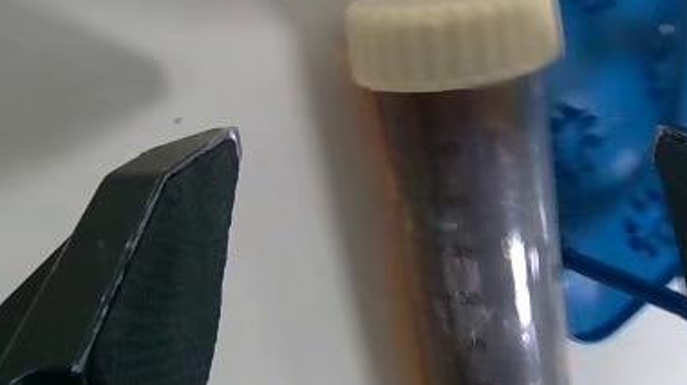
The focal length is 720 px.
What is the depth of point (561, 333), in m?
0.14
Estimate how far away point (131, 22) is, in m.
0.11
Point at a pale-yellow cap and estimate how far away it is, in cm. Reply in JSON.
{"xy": [454, 33], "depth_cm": 11.4}
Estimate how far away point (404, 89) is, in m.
0.12
